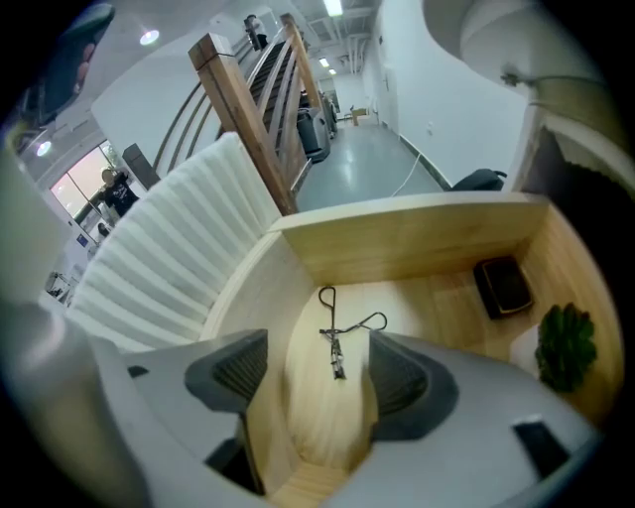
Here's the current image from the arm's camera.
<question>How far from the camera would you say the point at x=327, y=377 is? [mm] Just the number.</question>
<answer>124</answer>
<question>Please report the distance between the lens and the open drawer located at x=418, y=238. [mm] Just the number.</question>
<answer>106</answer>
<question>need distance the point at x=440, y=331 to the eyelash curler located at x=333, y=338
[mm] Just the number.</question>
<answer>111</answer>
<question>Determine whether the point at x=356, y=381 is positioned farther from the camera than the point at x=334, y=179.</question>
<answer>No</answer>
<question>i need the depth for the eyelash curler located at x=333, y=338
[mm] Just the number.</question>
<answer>144</answer>
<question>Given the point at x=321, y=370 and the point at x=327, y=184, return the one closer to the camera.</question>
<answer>point at x=321, y=370</answer>
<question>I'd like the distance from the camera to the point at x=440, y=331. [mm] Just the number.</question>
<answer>118</answer>
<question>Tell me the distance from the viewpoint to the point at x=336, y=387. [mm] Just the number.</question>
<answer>117</answer>
